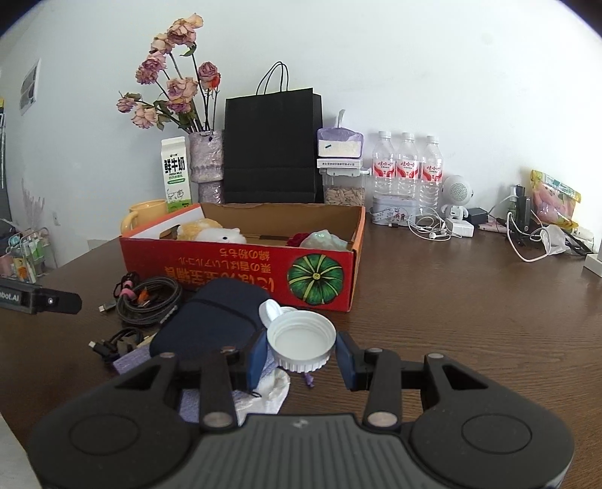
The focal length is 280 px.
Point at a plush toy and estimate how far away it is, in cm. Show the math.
Position in the image: (207, 233)
Edge pixels: (197, 234), (243, 236)
Size in pixels = sqrt((243 - 197)**2 + (236 - 234)**2) = 46 px
Real size ~ 7.2 cm
Depth = focal length * real size / size in pixels = 280 * 7.2 / 46 = 43.8 cm
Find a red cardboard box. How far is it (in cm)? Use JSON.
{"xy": [300, 277], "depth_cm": 29.4}
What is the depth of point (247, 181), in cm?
70.4
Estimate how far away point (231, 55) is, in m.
0.66
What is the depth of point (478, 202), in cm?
65.7
